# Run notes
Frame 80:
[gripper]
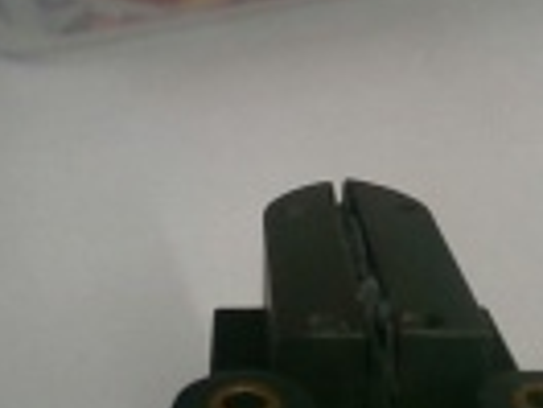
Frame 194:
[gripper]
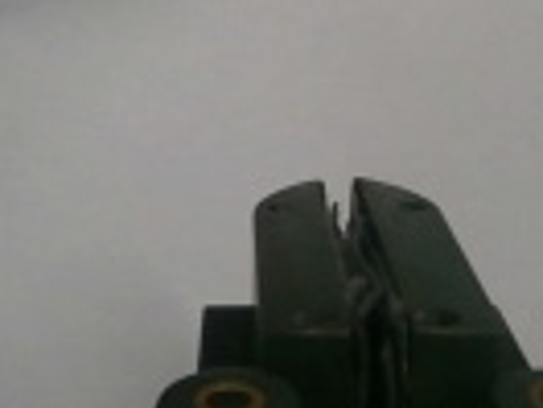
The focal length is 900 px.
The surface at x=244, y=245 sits 6.9 inches from the camera.
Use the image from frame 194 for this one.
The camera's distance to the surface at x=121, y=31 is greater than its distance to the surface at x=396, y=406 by 4.9 inches.
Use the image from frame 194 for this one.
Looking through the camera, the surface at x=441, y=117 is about 7.2 inches away.
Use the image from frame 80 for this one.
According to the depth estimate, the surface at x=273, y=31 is 8.1 inches from the camera.
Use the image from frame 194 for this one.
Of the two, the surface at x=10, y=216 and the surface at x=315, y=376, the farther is the surface at x=10, y=216.
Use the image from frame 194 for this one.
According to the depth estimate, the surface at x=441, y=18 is 7.7 inches from the camera.
